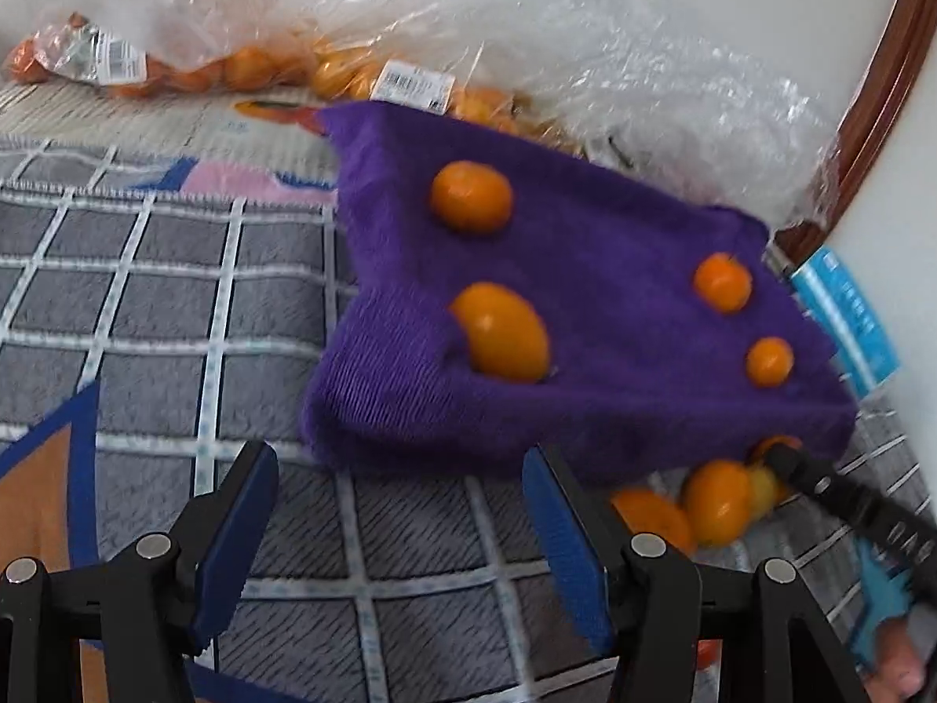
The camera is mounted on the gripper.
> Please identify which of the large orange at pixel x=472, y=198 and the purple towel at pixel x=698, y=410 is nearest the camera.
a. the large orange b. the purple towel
b
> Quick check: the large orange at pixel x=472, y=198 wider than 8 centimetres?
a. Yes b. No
b
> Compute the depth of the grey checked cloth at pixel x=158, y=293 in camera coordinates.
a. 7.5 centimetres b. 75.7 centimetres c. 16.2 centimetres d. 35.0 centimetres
c
